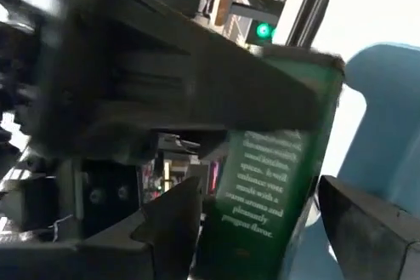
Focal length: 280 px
The distance separating the tin @ 263,197 from the fingertips is 0.026 metres.
